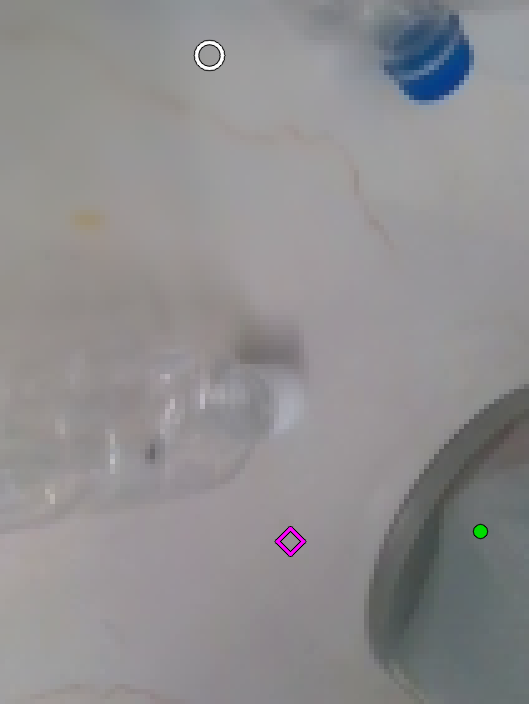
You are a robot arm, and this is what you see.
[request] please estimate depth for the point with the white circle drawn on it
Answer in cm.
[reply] Maybe 34.1 centimeters.
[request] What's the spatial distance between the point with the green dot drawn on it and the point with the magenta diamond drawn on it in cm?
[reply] About 10.0 centimeters.
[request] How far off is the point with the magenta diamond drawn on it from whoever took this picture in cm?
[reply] Maybe 46.4 centimeters.
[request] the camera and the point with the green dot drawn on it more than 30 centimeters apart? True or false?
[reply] True
